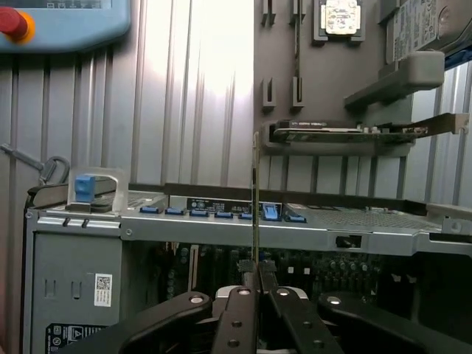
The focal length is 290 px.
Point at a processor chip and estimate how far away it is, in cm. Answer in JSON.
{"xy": [340, 14], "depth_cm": 35.6}
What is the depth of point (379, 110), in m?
0.377
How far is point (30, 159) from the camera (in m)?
0.371
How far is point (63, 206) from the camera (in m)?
0.239
